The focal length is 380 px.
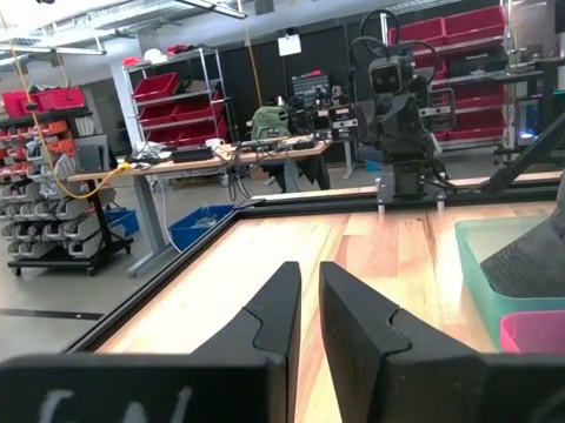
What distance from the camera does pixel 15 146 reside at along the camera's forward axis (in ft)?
9.675

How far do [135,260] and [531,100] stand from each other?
3.976 meters

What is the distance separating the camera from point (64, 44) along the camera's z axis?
4940mm

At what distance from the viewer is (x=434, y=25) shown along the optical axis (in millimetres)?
4039

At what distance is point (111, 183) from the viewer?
2.901 m

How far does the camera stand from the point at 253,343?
2.43 inches

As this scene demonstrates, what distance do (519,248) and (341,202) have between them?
45.1 centimetres

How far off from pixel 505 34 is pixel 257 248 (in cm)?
428.2

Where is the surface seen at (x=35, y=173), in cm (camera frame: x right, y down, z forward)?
(-191.8, -29.7, 291.1)

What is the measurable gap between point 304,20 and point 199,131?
76.04 inches

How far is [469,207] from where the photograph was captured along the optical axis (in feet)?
2.305

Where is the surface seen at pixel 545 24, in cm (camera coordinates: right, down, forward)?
(245.6, -175.3, 358.0)

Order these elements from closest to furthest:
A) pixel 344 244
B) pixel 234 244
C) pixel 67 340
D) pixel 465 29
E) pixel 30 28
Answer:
pixel 344 244, pixel 234 244, pixel 67 340, pixel 465 29, pixel 30 28

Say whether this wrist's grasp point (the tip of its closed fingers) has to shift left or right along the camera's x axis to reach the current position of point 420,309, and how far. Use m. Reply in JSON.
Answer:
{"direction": "right", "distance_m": 0.147}

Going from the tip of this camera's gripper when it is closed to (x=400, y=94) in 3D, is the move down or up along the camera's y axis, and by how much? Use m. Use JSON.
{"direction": "up", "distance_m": 0.195}

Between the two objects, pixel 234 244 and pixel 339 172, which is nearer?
pixel 234 244

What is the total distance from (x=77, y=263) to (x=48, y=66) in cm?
363.1

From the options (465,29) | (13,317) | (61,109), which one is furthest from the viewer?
(465,29)

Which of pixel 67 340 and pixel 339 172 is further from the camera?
pixel 339 172

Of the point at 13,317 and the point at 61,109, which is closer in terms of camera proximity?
the point at 13,317

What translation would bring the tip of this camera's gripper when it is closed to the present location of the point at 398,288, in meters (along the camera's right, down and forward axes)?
(0.137, 0.077, 0.369)

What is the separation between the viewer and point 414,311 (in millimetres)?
425

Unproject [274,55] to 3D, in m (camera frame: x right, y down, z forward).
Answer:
(-0.098, -1.959, 4.799)

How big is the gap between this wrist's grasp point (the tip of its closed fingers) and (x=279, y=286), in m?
0.024

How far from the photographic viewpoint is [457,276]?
48.2 centimetres

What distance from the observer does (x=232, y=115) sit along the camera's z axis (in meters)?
5.144

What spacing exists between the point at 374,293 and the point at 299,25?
510.3 centimetres
